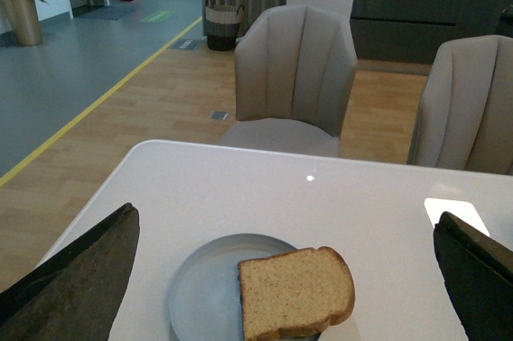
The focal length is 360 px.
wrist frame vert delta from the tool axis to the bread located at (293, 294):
31.5 cm down
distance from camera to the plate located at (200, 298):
47.2 cm
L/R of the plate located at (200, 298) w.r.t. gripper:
left
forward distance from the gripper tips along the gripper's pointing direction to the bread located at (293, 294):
21.5 cm
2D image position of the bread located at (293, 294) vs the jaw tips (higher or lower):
lower
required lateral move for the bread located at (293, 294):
right
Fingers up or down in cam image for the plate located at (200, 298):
down
